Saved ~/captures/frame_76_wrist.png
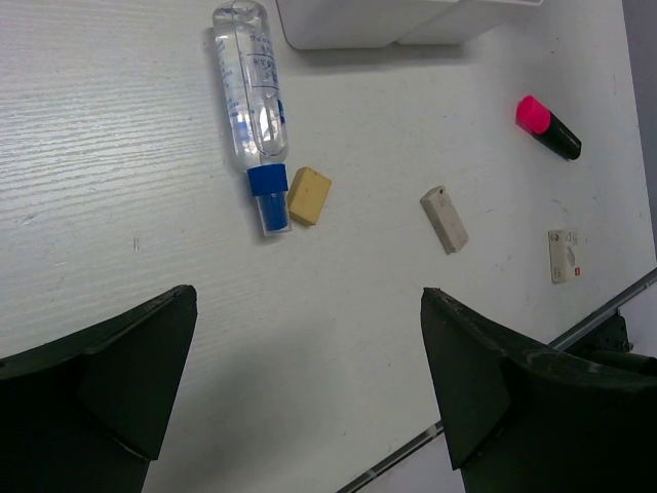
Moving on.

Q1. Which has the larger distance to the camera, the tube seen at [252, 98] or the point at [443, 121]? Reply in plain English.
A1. In this photo, of the tube seen at [252, 98] and the point at [443, 121], the more distant one is the point at [443, 121].

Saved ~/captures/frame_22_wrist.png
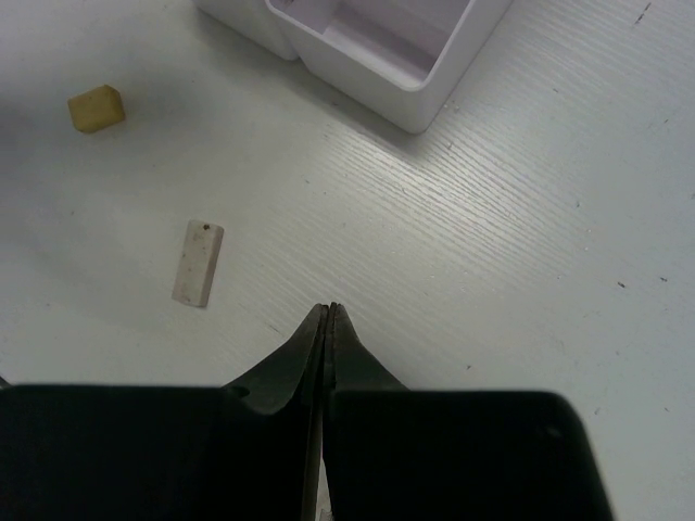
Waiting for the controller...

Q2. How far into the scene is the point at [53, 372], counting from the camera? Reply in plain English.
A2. The picture puts the point at [53, 372] at a depth of 306 mm.

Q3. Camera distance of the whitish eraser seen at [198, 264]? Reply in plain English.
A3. The camera is separated from the whitish eraser seen at [198, 264] by 274 mm.

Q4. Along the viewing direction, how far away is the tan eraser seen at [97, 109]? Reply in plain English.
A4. Relative to the camera, the tan eraser seen at [97, 109] sits at a depth of 287 mm.

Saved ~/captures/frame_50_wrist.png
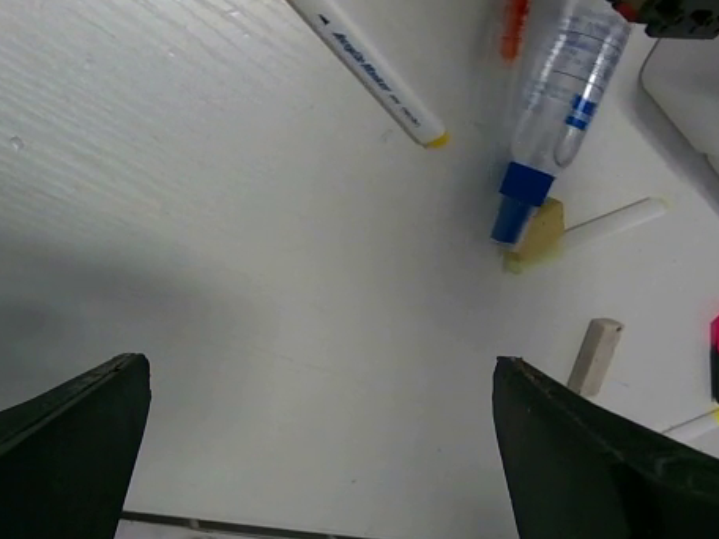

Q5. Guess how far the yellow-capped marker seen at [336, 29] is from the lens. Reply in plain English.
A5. The depth of the yellow-capped marker seen at [336, 29] is 240 mm.

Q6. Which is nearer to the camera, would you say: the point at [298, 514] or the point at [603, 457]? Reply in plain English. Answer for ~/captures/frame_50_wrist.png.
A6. The nearer to the camera, of the point at [298, 514] and the point at [603, 457], is the point at [603, 457].

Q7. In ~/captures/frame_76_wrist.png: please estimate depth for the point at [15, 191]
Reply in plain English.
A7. The camera sees the point at [15, 191] at a depth of 190 mm.

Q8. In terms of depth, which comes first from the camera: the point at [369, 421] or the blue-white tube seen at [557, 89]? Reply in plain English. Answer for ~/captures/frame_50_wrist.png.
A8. Between the point at [369, 421] and the blue-white tube seen at [557, 89], the one closer to the camera is the blue-white tube seen at [557, 89].

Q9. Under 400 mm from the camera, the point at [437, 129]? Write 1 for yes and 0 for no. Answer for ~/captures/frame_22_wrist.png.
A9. 1

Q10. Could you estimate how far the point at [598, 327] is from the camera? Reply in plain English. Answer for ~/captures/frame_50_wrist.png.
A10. Relative to the camera, the point at [598, 327] sits at a depth of 401 mm.

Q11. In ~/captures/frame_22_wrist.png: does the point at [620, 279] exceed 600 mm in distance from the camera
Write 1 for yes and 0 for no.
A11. 0

